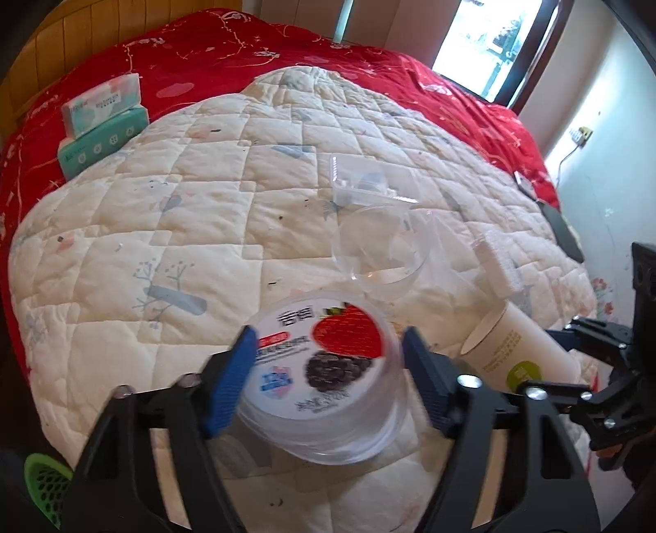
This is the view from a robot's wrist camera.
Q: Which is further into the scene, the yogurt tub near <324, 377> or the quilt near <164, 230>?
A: quilt
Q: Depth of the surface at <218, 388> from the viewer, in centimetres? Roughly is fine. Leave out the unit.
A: 7
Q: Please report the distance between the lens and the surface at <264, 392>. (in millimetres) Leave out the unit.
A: 94
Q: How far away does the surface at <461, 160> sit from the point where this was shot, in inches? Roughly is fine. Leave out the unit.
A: 15
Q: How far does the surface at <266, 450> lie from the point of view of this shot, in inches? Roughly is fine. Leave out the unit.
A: 4
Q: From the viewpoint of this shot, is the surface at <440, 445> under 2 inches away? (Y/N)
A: N
